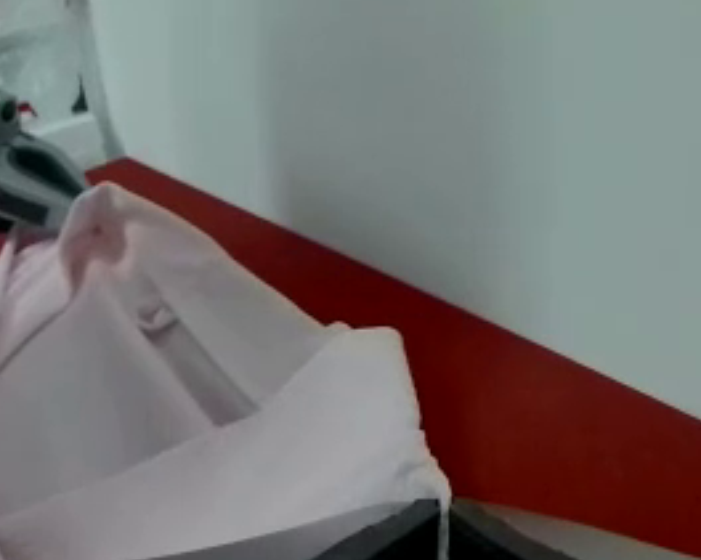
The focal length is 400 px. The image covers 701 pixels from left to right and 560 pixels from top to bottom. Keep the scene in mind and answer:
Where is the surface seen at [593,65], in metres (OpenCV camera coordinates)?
(0.085, -0.082, 0.122)

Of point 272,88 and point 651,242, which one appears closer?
point 651,242

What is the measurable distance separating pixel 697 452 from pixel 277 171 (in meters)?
0.332

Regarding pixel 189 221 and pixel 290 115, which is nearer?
pixel 290 115

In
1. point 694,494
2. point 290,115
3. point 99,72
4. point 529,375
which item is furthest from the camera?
point 99,72

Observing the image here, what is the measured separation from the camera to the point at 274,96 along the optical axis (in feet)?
0.954

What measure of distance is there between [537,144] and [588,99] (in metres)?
0.029

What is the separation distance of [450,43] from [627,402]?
0.185 metres

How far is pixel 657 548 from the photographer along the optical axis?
0.093 m

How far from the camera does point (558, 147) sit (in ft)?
0.478

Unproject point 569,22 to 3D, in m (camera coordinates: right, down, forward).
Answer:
(0.077, -0.099, 0.122)

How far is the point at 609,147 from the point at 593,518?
0.462ft

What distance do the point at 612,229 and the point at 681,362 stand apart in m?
0.067

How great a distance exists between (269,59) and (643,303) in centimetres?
28.5

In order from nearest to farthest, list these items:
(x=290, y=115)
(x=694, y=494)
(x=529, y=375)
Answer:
1. (x=694, y=494)
2. (x=529, y=375)
3. (x=290, y=115)

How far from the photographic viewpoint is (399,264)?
0.834ft

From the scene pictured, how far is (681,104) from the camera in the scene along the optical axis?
0.102 m

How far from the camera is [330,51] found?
228 millimetres

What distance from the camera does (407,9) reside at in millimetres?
175

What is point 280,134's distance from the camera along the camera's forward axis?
0.997 feet

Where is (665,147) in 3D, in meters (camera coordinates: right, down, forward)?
(0.109, -0.050, 0.112)

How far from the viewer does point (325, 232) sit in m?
0.305

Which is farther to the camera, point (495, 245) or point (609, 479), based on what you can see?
point (495, 245)
